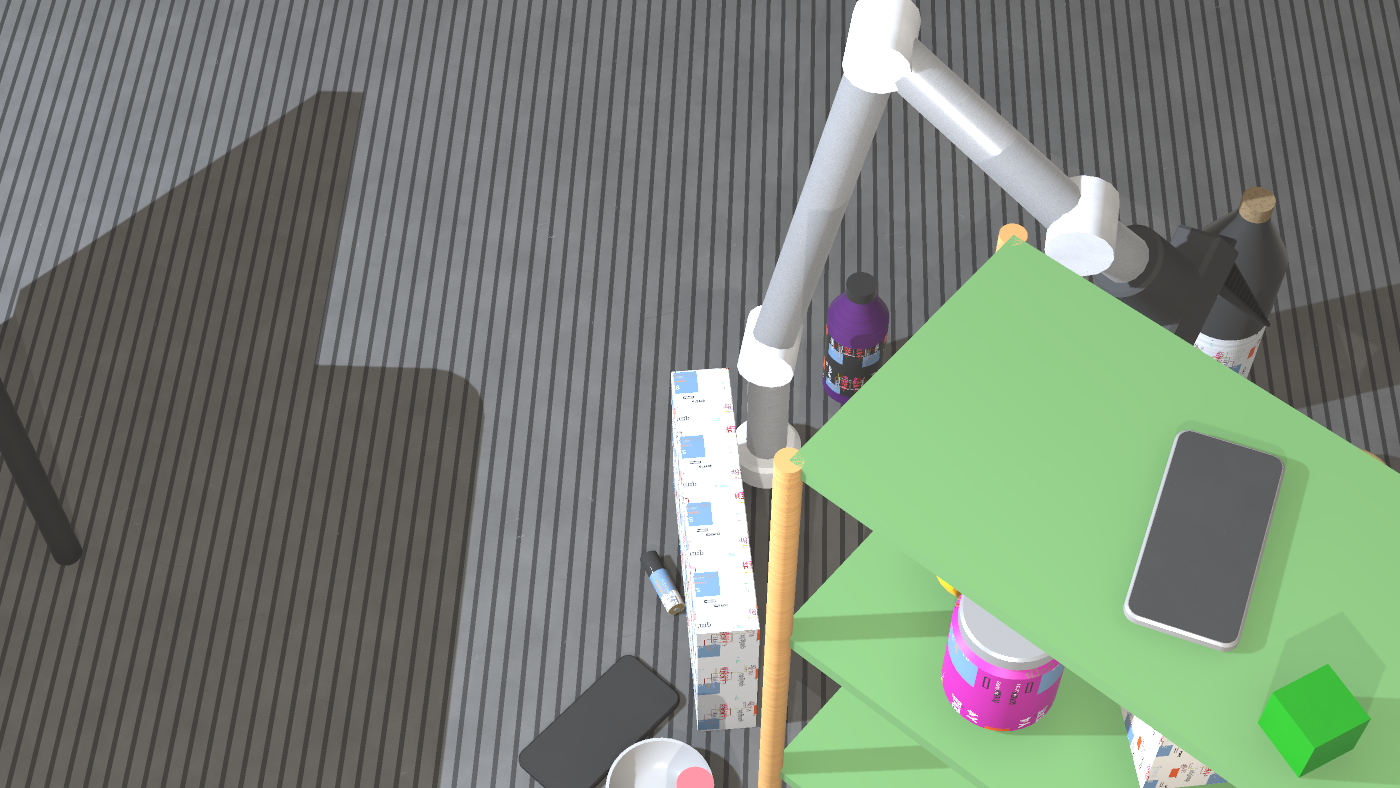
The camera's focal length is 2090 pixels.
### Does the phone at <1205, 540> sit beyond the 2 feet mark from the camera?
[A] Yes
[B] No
[A]

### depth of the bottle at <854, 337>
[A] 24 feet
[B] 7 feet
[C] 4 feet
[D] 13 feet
[B]

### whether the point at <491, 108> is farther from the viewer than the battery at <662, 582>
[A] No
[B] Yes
[B]

